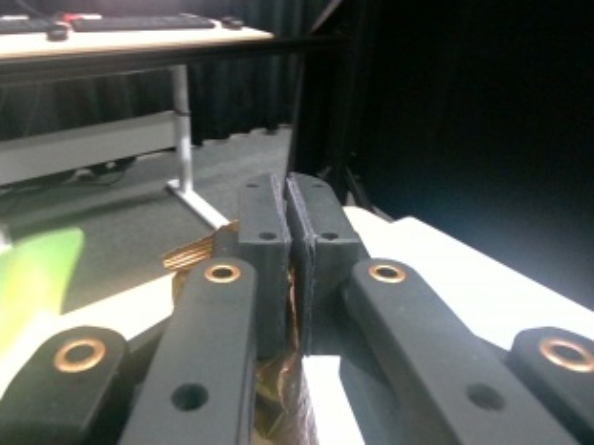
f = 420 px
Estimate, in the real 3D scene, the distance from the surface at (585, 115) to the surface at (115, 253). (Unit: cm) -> 141 cm.
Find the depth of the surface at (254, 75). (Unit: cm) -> 233 cm.
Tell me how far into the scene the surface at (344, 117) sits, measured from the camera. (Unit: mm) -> 1321 mm.
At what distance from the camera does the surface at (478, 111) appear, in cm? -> 109 cm.
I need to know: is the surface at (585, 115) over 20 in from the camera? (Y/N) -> Y.
